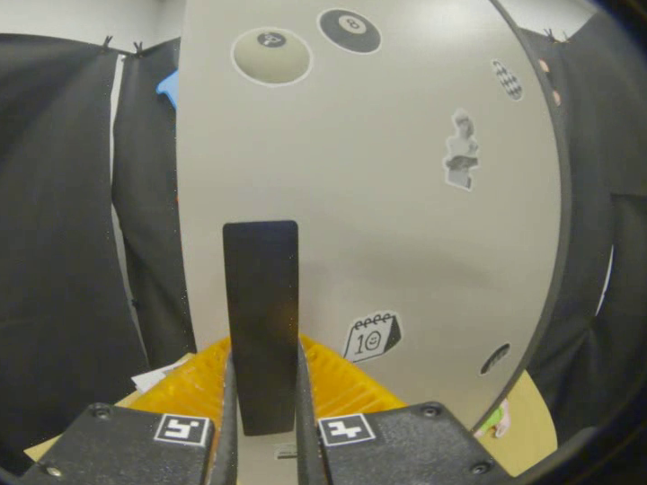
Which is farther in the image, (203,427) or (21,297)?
(21,297)

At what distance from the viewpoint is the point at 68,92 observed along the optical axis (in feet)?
1.73

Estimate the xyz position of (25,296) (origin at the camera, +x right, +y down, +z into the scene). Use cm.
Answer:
(-79.3, 18.8, 47.8)

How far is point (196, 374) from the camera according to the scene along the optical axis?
9.3 centimetres

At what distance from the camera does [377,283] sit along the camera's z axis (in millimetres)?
162

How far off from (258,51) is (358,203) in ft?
0.36

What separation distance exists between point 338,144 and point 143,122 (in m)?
0.84

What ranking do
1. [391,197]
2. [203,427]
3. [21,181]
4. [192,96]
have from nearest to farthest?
[203,427], [192,96], [391,197], [21,181]

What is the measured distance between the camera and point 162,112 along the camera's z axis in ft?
2.26

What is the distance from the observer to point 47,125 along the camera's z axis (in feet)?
1.62

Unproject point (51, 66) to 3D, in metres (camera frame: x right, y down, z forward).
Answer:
(-0.802, -0.651, 0.442)

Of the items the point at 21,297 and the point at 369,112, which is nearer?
the point at 369,112

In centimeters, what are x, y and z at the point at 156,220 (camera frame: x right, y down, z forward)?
(-45.4, -6.9, 71.4)

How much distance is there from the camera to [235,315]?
0.345ft

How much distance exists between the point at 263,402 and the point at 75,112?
995mm

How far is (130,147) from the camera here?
27.08 inches

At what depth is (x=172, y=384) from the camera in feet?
0.27

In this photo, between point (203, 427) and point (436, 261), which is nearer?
point (203, 427)

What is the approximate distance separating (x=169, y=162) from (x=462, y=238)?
780mm

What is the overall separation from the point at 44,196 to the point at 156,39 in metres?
0.77

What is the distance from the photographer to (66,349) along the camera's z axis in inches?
22.60

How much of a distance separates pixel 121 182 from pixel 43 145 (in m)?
0.29

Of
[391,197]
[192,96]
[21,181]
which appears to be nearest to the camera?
[192,96]
